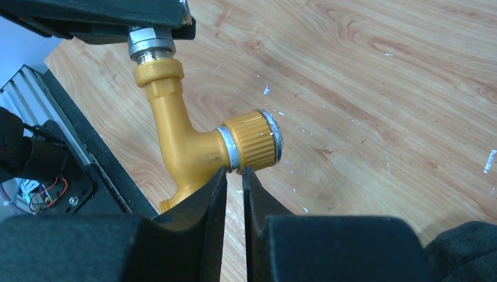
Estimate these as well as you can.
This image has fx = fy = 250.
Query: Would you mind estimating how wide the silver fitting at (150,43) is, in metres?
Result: 0.023 m
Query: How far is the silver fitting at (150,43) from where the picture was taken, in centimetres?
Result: 13.1 cm
